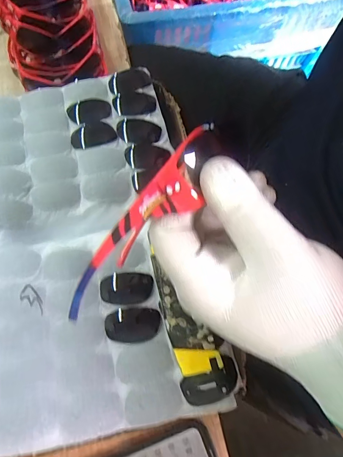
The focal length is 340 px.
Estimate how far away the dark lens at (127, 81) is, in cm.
45.2
